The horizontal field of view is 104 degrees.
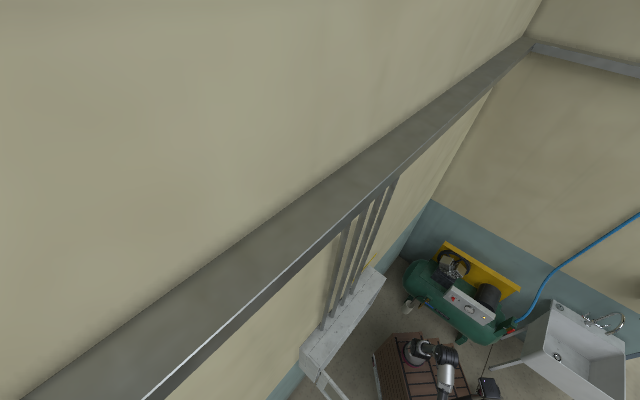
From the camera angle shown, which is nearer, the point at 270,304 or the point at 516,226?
the point at 270,304

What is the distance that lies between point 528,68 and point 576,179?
0.888 metres

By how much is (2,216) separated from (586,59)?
2.342 m

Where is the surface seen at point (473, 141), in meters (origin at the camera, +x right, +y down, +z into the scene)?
(1.329, -0.506, 2.194)

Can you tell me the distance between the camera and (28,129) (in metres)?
0.177

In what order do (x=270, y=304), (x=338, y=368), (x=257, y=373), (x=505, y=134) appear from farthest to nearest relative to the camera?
(x=338, y=368) → (x=505, y=134) → (x=257, y=373) → (x=270, y=304)

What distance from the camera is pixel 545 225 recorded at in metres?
2.161

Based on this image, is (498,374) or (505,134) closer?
(505,134)

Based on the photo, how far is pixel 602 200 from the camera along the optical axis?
182.5cm

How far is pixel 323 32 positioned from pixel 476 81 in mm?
986

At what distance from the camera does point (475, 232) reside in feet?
8.656

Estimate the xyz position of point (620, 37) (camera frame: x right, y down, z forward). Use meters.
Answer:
(1.672, -0.904, 1.410)

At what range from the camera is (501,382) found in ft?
8.789

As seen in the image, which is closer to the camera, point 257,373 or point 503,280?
point 257,373

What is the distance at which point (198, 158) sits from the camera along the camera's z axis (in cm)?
29.3

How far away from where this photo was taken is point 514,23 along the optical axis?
1265mm

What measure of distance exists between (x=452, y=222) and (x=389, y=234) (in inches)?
52.13

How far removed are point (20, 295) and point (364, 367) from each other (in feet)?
10.072

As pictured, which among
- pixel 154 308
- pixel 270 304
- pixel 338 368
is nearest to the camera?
pixel 154 308

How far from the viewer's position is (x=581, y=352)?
2396 millimetres

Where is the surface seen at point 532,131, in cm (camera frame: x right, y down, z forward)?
(158.2, -51.0, 188.7)

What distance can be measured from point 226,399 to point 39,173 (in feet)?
3.313

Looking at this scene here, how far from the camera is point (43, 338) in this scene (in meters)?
0.265
